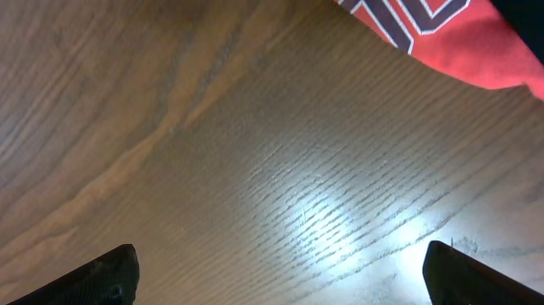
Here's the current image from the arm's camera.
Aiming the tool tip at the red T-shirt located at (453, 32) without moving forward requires 3.7 in to the right and 2.7 in up.
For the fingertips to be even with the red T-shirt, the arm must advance 3.8 in.
